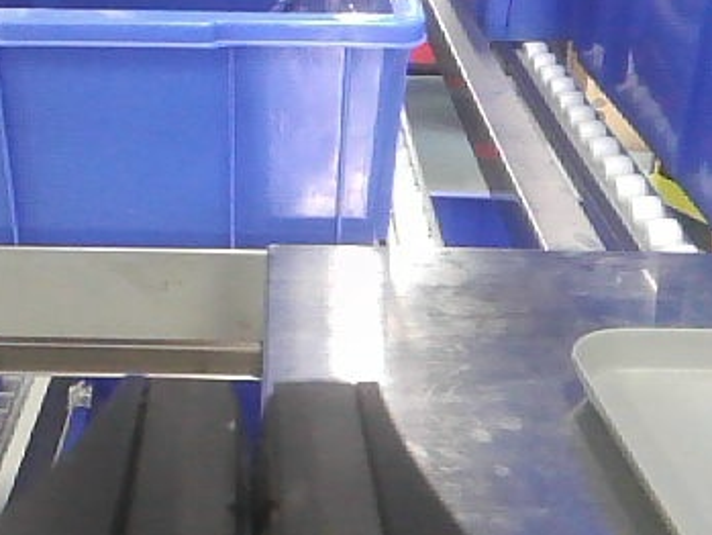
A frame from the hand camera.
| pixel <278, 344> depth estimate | 46.7 cm |
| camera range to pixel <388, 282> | 52.8 cm |
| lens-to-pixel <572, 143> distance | 85.4 cm |
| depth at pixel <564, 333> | 48.8 cm |
